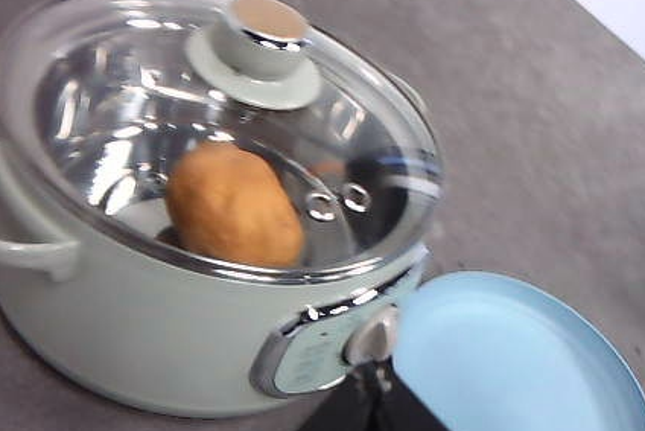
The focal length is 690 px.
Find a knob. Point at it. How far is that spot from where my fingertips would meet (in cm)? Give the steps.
Where the fingertips would meet: at (371, 385), depth ~ 13.3 cm
Knob: at (266, 32), depth ~ 33.2 cm
Ahead = object depth - fingertip depth = 33.2 - 13.3 = 19.9 cm
Right of the fingertips ~ -5.0 cm
Down from the fingertips ~ -12.9 cm
Straight-line distance = sqrt(ahead**2 + right**2 + down**2) = sqrt(19.9**2 + (-5.0)**2 + (-12.9)**2) = 24.2 cm
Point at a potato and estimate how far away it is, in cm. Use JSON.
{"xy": [235, 203], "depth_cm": 37.1}
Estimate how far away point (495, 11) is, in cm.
100.0
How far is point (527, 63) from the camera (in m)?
0.91
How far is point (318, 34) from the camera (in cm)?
46.5
